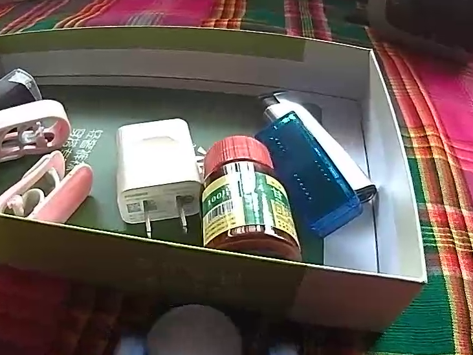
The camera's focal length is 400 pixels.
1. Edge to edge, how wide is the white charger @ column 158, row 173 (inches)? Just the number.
1.2
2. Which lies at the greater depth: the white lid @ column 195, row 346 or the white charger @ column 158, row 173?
white charger
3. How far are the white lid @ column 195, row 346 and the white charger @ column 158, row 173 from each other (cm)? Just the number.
6.6
